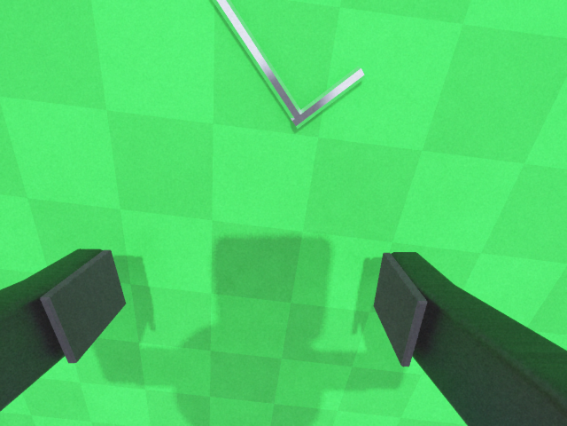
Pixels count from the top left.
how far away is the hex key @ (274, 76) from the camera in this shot 7.1 cm.
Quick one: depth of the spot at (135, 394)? 13.3 cm.
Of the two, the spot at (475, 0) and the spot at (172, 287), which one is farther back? The spot at (172, 287).
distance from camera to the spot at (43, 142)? 8.4 cm.
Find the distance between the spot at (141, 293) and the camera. 10.7 cm.
